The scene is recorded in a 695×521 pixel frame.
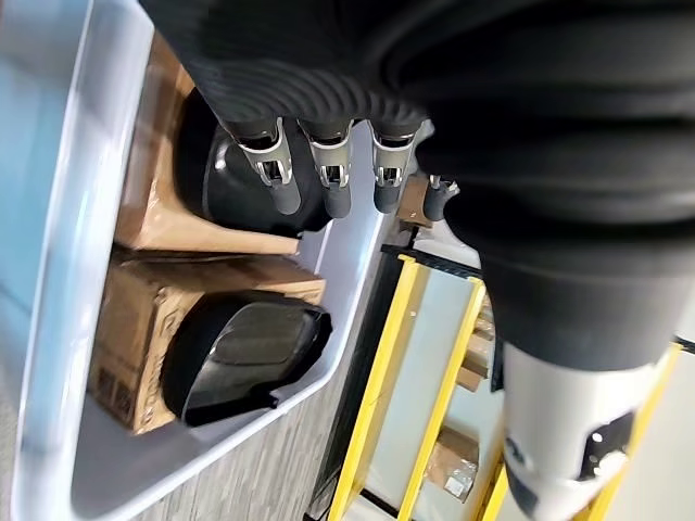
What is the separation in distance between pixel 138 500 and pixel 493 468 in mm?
1287

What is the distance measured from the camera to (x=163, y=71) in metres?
0.298

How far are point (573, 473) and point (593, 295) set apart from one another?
39 millimetres

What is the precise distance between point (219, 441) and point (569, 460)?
351mm

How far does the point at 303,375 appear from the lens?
0.489m

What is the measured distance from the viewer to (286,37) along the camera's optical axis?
67 mm

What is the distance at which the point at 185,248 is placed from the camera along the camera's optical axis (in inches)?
13.68

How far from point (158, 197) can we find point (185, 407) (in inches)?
7.49

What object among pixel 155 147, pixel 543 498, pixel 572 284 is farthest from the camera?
pixel 155 147

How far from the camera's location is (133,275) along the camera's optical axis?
12.33 inches

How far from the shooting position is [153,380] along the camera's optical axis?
308 mm

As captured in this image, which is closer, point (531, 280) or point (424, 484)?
point (531, 280)

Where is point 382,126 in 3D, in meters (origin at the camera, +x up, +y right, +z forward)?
(0.055, 0.010, 0.124)

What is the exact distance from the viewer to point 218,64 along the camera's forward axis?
7.9 centimetres

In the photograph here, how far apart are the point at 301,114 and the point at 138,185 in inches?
10.87

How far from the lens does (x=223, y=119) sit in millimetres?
108

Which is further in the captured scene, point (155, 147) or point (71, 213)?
point (155, 147)

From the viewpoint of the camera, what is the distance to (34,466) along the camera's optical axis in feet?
0.635

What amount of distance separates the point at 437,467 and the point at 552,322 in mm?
1431

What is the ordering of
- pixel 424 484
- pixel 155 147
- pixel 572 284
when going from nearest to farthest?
pixel 572 284, pixel 155 147, pixel 424 484

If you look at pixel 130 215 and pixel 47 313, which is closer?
pixel 47 313

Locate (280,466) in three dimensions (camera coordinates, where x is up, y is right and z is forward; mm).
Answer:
(-629, -248, 1146)

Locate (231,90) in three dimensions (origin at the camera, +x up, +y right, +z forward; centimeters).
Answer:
(4.9, -3.2, 8.9)
